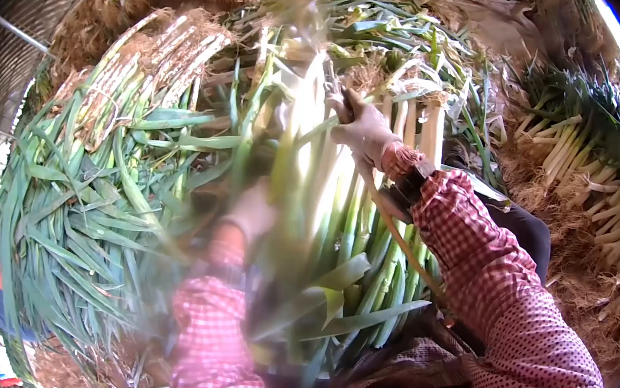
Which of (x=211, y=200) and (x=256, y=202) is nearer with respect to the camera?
(x=256, y=202)

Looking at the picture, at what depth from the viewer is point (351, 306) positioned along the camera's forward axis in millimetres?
388

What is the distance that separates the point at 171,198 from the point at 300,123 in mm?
360

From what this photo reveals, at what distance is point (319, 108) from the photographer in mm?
504

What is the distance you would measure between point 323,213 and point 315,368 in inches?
11.42

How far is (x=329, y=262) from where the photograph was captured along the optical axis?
0.413 metres

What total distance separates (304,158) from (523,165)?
0.726 metres

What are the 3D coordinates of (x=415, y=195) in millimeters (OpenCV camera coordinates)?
(136, 1, 288)

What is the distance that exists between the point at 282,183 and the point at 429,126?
305mm

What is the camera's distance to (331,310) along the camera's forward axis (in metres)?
0.319

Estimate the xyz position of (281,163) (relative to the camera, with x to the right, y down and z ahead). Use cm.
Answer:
(-5.0, -5.4, 42.1)

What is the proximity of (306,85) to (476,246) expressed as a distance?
44.9cm

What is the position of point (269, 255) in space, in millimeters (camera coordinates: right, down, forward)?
(-66, 99, 374)

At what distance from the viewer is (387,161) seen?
29.7 centimetres

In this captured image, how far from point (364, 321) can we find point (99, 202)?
548 mm

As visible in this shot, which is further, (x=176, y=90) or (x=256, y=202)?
(x=176, y=90)

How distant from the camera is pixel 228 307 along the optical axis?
256 mm

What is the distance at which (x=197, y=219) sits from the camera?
21.64 inches

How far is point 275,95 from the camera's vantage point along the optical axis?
0.571 metres

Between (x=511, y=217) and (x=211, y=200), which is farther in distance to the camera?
(x=211, y=200)

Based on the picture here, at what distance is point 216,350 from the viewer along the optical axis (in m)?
0.216
